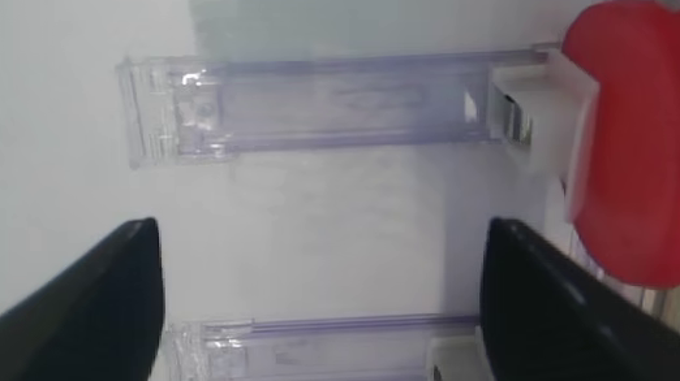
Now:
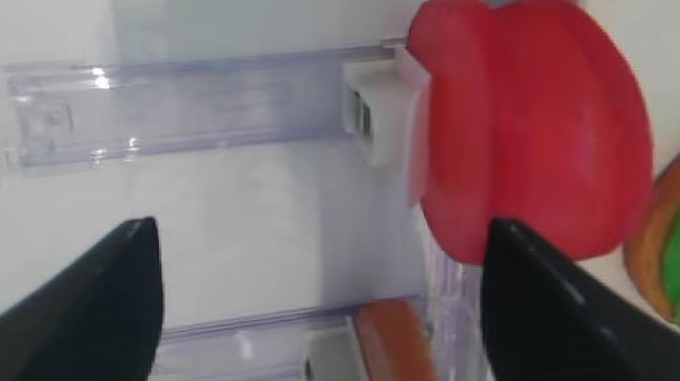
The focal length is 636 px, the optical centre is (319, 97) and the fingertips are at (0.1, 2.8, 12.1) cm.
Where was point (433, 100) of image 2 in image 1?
[599, 109]
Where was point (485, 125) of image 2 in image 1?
[670, 138]
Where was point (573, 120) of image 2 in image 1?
out of view
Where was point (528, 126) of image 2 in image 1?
out of view
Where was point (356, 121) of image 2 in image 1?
[504, 126]
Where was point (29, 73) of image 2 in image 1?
[185, 66]
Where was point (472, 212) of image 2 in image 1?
[647, 232]
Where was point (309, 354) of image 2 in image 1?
[437, 360]
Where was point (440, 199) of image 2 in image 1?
[601, 215]
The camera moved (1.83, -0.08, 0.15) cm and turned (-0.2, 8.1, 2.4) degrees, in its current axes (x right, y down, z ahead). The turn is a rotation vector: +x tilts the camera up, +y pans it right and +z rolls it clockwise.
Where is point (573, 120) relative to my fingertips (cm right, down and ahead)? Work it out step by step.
Same point in image 1: out of view, so can't triangulate
Estimated depth: about 16.2 cm
Right of the camera = (x - centre x) * depth / focal length = (573 - 319) * 16.2 / 636 = 6.5 cm
Down from the camera = (y - centre y) * depth / focal length = (120 - 97) * 16.2 / 636 = 0.6 cm
Offset = (right, down, depth) - fingertips = (6.5, 0.6, 16.2) - (0.1, 2.8, 12.1) = (6.4, -2.2, 4.1) cm
If I closed now, would that point be between the fingertips? no
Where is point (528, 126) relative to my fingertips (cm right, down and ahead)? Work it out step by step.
Same point in image 1: out of view, so can't triangulate
Estimated depth: about 16.2 cm
Right of the camera = (x - centre x) * depth / focal length = (528 - 319) * 16.2 / 636 = 5.3 cm
Down from the camera = (y - centre y) * depth / focal length = (126 - 97) * 16.2 / 636 = 0.7 cm
Offset = (right, down, depth) - fingertips = (5.3, 0.7, 16.2) - (0.1, 2.8, 12.1) = (5.2, -2.1, 4.1) cm
If I closed now, would that point be between the fingertips? no
